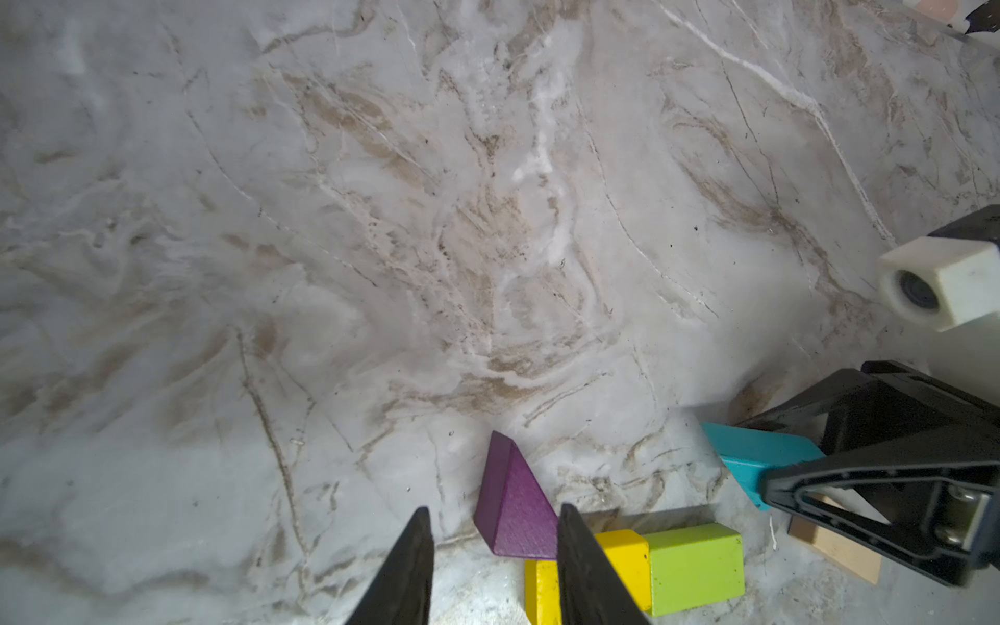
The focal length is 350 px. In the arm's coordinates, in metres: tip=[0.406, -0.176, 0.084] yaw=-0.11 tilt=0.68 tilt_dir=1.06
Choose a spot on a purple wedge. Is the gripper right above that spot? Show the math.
Purple wedge: pixel (514, 498)
Where the gripper would land: (449, 463)
Gap right in the picture ≈ 0.021 m
Gap up in the picture ≈ -0.008 m
Picture right, in the arm's axes = (cos(yaw), sin(yaw)) = (cos(-0.11), sin(-0.11)) = (0.994, -0.110)
Picture up, in the arm's axes = (-sin(yaw), cos(yaw)) = (0.110, 0.994)
Move = gap right × picture right + gap up × picture up = 0.021 × (0.994, -0.110) + (-0.008) × (0.110, 0.994) = (0.020, -0.010) m
Target = tip + move = (0.406, -0.176) + (0.020, -0.010) = (0.426, -0.186) m
Distance to move = √(0.020² + (-0.010)²) = 0.022 m
Lined up (within 0.02 m)? 0.022 ≥ 0.02, so no
